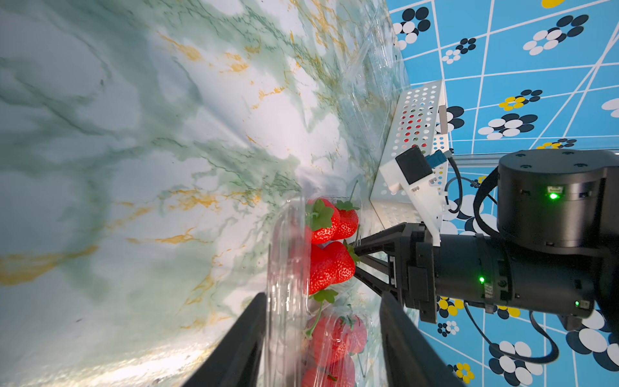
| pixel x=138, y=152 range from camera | 4.4 in. |
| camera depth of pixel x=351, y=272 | 9.1 in. |
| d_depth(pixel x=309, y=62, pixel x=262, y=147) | 1.8 in. |
